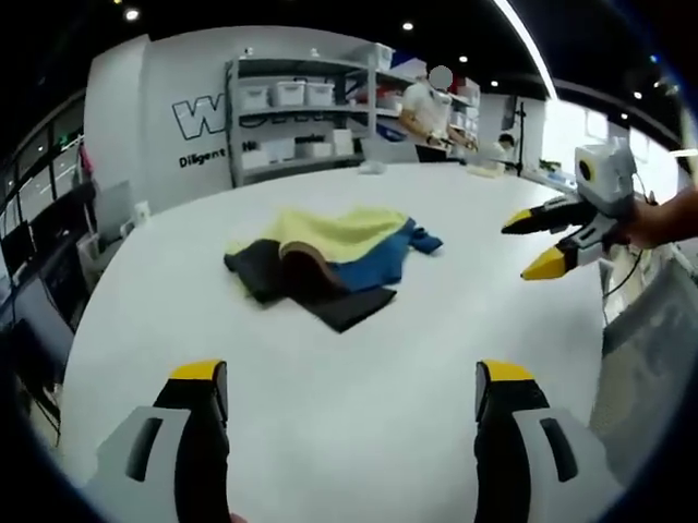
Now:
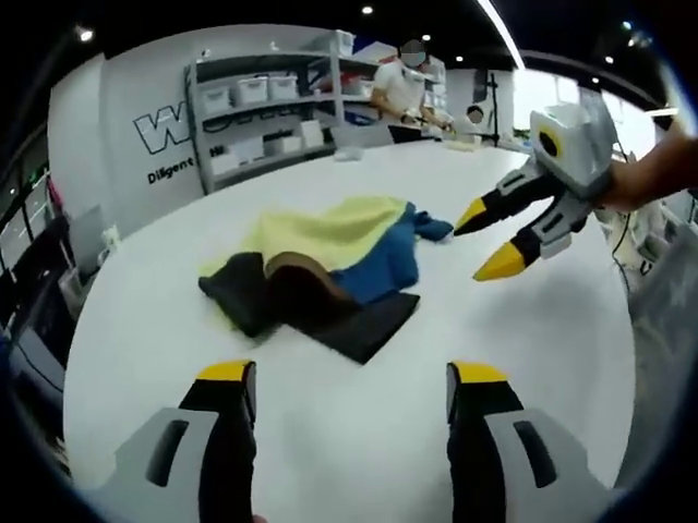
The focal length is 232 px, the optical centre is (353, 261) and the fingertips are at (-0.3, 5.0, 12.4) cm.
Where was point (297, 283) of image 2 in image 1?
[302, 267]
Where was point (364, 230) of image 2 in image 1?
[366, 235]
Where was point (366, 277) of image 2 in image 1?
[359, 271]
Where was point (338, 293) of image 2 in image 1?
[333, 279]
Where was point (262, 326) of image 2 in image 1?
[271, 295]
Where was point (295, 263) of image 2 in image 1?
[301, 249]
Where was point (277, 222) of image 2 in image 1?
[295, 219]
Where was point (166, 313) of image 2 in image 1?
[191, 279]
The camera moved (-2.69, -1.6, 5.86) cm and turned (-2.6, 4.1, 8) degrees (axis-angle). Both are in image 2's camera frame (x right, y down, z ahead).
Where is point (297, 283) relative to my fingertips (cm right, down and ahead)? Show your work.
Match in image 1: (302, 267)
Lens distortion: small
With the camera's turn undone = (302, 267) rotated by (2.6, -4.1, -8) degrees = (285, 265)
Disparity in y = 265 - 283 = -18 px
Pixels from centre = 265 - 261 = 4 px
Depth = (focal length · move down - pixels from centre · move ahead) / disparity = (232 · (-1.6) - 4 · 5.86) / (-18) = (-371.2 - 23.44) / (-18) = -394.64 / (-18) = 21.9 cm
Right of the camera = (x - centre x) · depth / focal length = (297 - 353) · 21.9 / 232 = -5.3 cm
Down from the camera = (y - centre y) · depth / focal length = (283 - 261) · 21.9 / 232 = 2.1 cm
From the fingertips = (right, down, depth) - fingertips = (-5.3, 2.1, 21.9) - (-0.3, 5.0, 12.4) = (-5.0, -2.9, 9.5) cm
Is that point where the fingertips would close? no
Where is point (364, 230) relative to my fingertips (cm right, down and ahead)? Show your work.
Match in image 1: (366, 235)
Lens distortion: small
With the camera's turn undone = (366, 235) rotated by (2.6, -4.1, -8) degrees = (345, 224)
Disparity in x = 345 - 364 = -19 px
Pixels from centre = 345 - 353 = -8 px
Depth = (focal length · move right - pixels from centre · move ahead) / disparity = (232 · (-2.69) - (-8) · 5.86) / (-19) = (-624.08 - (-46.88)) / (-19) = -577.2 / (-19) = 30.4 cm
Right of the camera = (x - centre x) · depth / focal length = (364 - 353) · 30.4 / 232 = 1.4 cm
Down from the camera = (y - centre y) · depth / focal length = (230 - 261) · 30.4 / 232 = -4.1 cm
From the fingertips = (right, down, depth) - fingertips = (1.4, -4.1, 30.4) - (-0.3, 5.0, 12.4) = (1.7, -9.1, 18.0) cm
Is that point where the fingertips would close? no
